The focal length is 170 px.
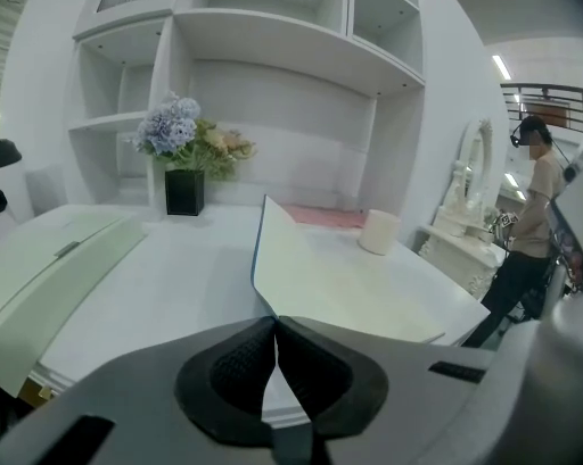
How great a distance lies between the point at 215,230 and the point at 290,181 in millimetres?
363

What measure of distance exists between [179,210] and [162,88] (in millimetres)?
310

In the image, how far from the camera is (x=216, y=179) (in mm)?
541

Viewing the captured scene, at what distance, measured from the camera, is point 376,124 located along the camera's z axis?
592 mm

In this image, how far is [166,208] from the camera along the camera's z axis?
15.47 inches

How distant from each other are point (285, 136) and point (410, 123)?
422mm

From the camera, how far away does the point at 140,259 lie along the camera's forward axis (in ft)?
0.71

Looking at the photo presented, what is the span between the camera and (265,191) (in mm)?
610

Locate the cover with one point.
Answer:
(262, 241)

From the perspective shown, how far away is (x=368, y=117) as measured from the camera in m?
0.60

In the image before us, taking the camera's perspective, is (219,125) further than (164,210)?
Yes

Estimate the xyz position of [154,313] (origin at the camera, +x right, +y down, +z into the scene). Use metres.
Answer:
(-0.152, 0.092, 0.148)

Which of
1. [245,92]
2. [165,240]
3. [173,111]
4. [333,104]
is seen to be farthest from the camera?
[333,104]

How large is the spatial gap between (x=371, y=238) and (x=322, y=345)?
0.37m

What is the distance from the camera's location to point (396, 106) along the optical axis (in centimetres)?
48.0

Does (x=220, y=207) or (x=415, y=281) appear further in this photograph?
(x=220, y=207)

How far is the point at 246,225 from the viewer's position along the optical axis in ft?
1.40

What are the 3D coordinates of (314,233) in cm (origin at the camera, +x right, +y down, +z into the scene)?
(6.1, 0.3, 44.5)
